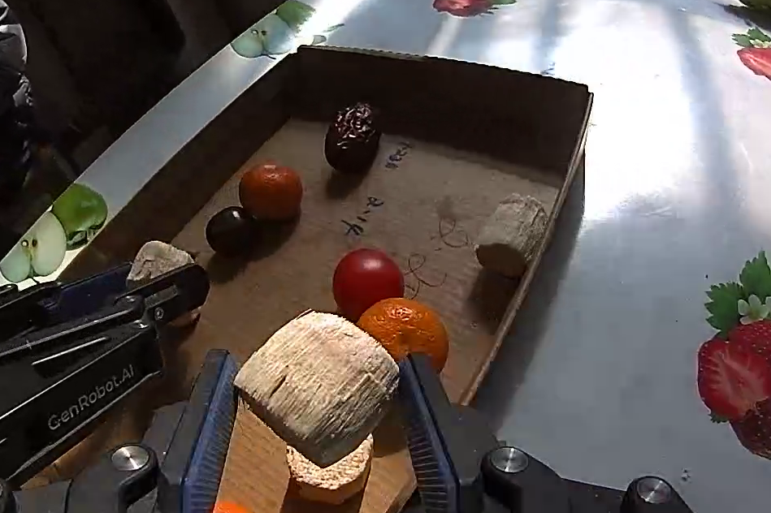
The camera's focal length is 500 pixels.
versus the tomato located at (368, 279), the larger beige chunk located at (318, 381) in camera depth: closer
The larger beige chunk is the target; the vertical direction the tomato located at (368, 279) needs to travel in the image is down.
